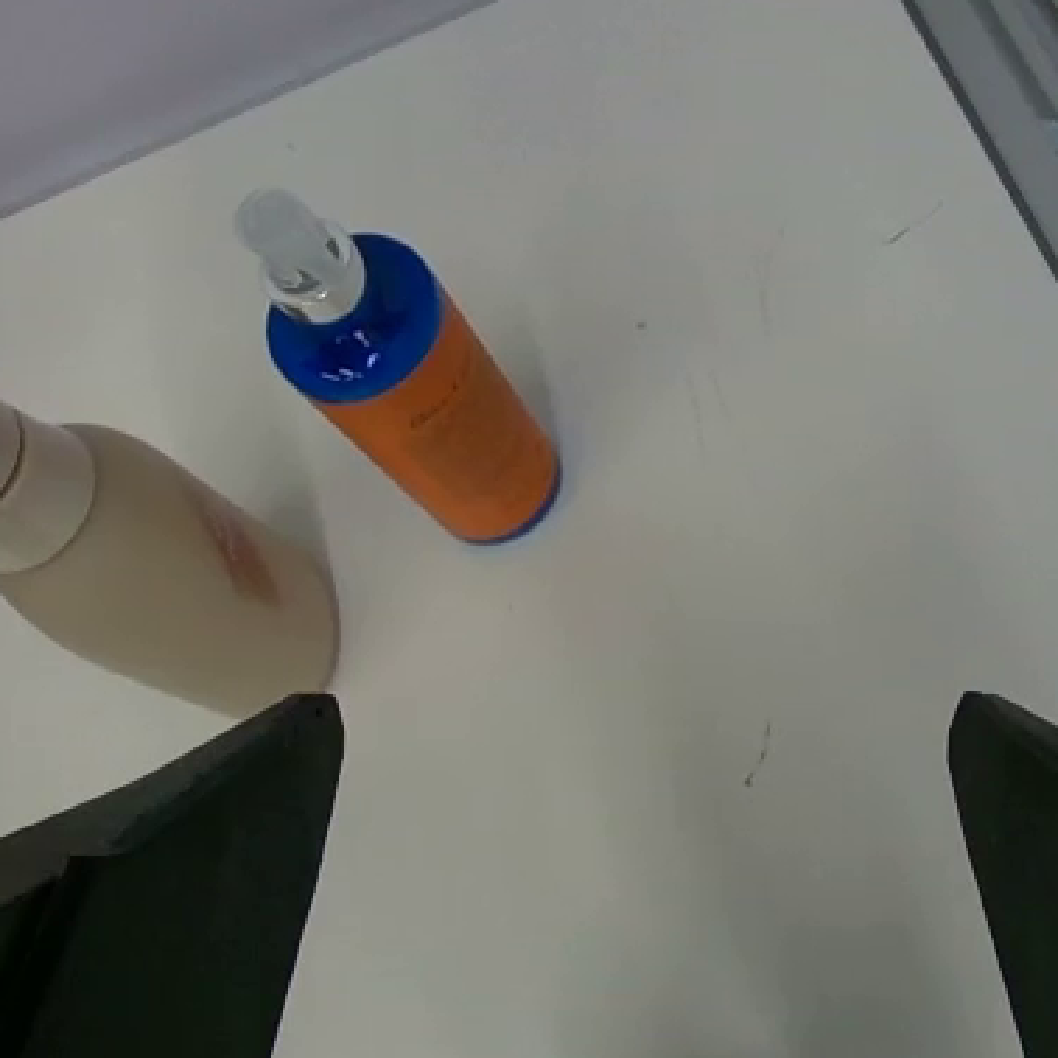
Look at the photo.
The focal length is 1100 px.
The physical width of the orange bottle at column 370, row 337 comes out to 53 mm.
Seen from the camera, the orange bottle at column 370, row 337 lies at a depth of 325 mm.
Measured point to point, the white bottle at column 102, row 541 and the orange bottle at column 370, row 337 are 101 mm apart.
